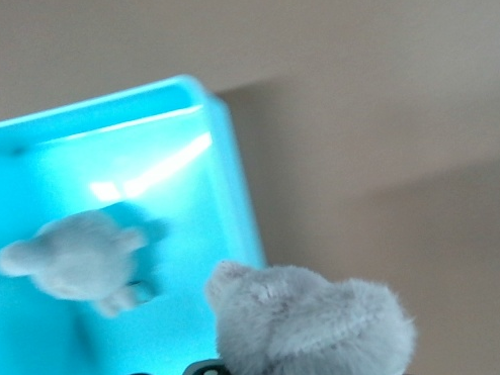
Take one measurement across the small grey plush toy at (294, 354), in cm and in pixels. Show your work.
Actual size ≈ 6.2 cm
Edges: (219, 354), (412, 354)
Size in the image = 412 - 219 = 193 px
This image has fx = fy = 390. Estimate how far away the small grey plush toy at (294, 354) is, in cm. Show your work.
Depth = focal length · actual size / size in the image = 390 · 6.2 / 193 = 12.5 cm
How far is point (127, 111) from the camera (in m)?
0.342
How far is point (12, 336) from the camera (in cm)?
35.6
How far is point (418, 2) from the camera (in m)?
0.342
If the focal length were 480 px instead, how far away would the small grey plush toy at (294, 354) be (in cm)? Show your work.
Depth = focal length · actual size / size in the image = 480 · 6.2 / 193 = 15.4 cm
